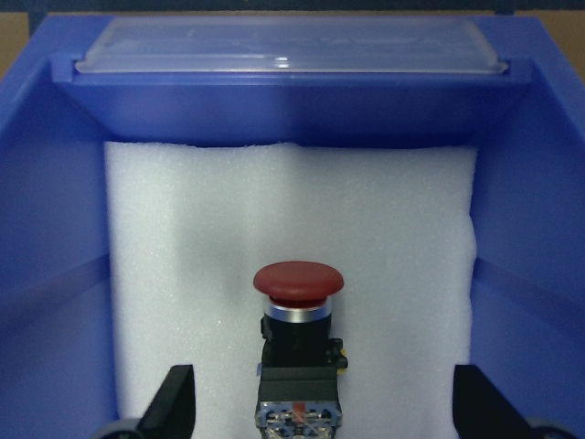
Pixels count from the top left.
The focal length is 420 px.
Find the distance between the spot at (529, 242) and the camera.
0.157 meters

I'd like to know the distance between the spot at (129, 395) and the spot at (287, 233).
0.113 meters

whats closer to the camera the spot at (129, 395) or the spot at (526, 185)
The spot at (526, 185)

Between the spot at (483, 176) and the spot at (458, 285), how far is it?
0.053 meters

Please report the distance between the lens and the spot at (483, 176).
0.189 meters

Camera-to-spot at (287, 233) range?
0.199 meters

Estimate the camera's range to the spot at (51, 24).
0.167 meters

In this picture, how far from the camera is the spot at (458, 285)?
0.201 meters

